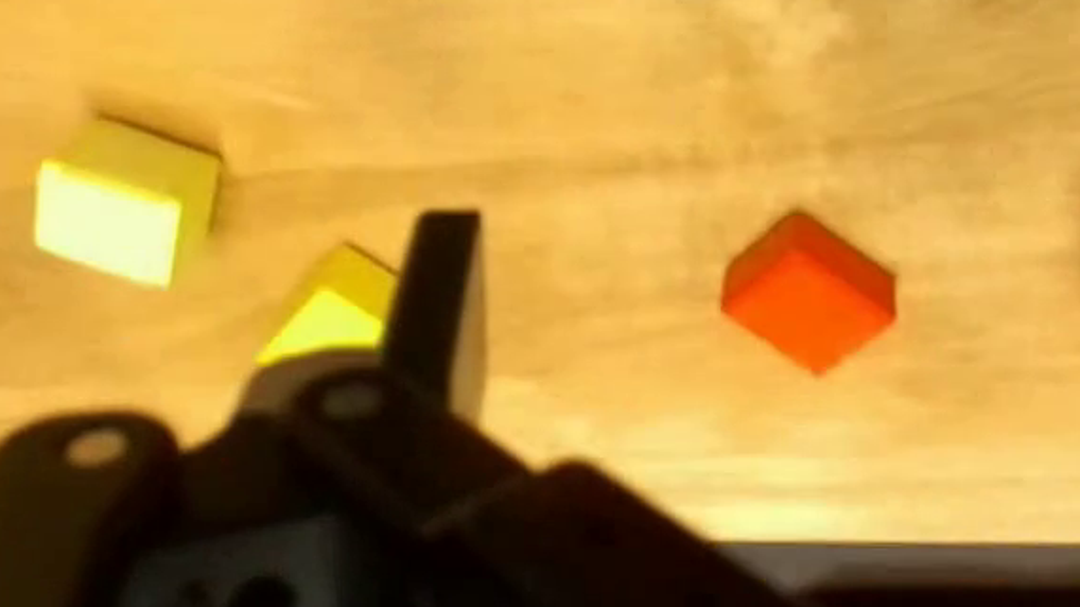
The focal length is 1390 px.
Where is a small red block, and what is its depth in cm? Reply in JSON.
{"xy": [810, 295], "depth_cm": 32.6}
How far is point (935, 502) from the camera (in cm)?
38.8
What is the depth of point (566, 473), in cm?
9.7
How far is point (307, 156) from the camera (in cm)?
34.5
